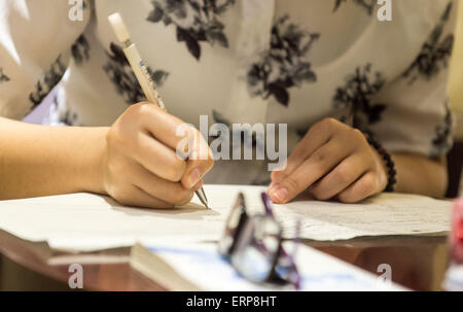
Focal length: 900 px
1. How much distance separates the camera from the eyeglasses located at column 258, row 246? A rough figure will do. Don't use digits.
ninety-five centimetres
